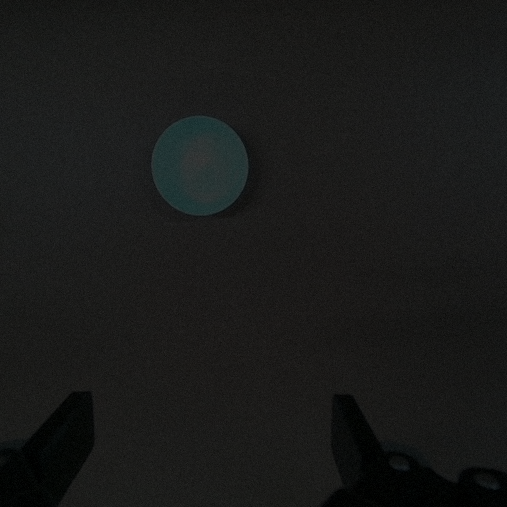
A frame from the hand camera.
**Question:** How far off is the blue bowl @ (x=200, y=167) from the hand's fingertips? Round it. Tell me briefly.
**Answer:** 42 centimeters from the fingertips.

